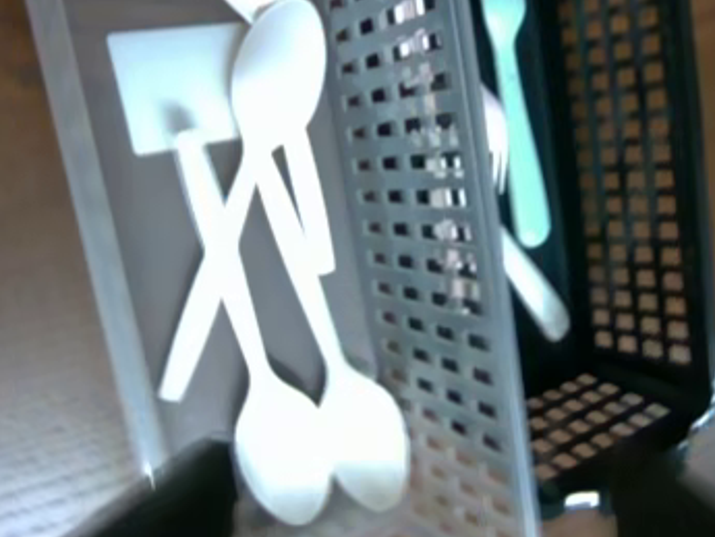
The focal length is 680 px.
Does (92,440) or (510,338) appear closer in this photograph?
(510,338)

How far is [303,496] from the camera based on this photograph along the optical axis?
0.295 metres

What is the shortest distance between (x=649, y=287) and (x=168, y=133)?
0.230m

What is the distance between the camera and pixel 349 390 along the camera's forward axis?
29.9 centimetres

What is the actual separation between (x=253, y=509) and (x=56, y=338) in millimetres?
109

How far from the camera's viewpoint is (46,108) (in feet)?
0.813

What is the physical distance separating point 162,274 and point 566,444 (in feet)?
0.624

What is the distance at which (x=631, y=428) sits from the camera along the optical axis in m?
0.302

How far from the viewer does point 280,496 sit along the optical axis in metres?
0.294

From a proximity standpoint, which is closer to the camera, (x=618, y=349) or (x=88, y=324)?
(x=88, y=324)

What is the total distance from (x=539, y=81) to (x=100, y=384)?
0.805 ft

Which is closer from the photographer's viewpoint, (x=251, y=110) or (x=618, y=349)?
(x=251, y=110)

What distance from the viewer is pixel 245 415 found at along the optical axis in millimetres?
290

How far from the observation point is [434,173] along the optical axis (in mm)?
245

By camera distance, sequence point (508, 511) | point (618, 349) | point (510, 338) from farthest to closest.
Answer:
point (618, 349) → point (508, 511) → point (510, 338)

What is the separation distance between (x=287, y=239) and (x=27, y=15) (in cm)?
12.4

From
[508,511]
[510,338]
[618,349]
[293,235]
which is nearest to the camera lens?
[510,338]

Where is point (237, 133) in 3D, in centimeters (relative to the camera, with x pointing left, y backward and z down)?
(4.8, -27.7, -5.5)

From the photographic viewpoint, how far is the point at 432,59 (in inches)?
9.05

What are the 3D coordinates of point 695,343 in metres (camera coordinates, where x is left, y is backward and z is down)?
(-0.159, -0.304, 0.035)

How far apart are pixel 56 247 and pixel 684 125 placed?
10.17 inches

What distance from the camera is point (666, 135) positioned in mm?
288

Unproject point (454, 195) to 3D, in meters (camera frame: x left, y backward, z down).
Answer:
(-0.035, -0.237, -0.026)
